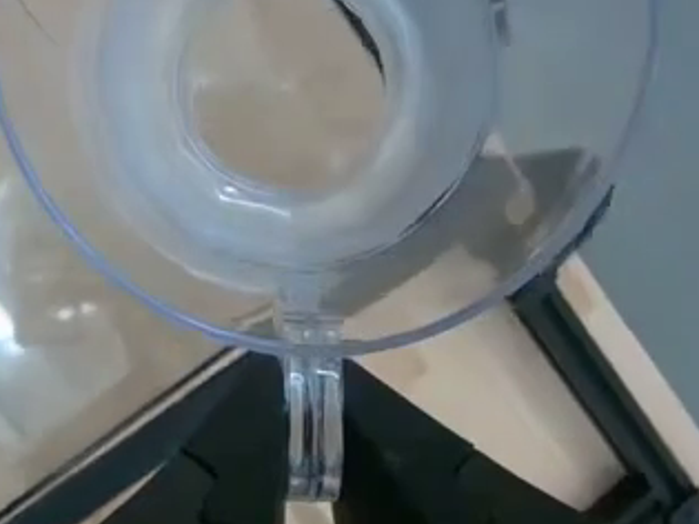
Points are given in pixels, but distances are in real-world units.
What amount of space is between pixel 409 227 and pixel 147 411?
0.304 feet

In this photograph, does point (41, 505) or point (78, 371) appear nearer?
point (41, 505)

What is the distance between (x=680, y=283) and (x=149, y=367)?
1.320m

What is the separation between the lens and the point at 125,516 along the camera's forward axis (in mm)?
59

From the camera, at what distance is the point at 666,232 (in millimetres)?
1340

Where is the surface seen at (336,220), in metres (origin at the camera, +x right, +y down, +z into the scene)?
(-0.003, -0.009, 0.163)

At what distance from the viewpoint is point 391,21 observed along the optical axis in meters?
0.156

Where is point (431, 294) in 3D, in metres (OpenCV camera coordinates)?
(0.018, 0.007, 0.166)

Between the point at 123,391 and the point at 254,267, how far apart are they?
6.6cm

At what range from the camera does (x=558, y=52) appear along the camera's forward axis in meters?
0.160

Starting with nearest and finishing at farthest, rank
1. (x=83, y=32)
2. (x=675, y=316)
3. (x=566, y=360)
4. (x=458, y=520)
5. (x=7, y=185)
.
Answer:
(x=458, y=520)
(x=83, y=32)
(x=7, y=185)
(x=566, y=360)
(x=675, y=316)

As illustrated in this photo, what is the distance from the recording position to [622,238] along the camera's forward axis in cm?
131.7

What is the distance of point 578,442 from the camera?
0.396 meters

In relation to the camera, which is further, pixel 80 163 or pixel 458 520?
pixel 80 163

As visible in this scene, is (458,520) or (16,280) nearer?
(458,520)

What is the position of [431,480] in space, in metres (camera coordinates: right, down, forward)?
(0.008, 0.021, 0.071)

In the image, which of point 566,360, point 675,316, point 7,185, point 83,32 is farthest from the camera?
point 675,316

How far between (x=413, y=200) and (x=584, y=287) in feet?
0.790

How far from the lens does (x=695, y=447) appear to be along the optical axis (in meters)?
0.404

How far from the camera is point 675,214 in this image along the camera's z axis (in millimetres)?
1340

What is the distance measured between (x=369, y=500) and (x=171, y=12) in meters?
0.115

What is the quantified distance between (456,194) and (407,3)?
0.042 metres

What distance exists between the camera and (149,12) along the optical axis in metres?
0.152
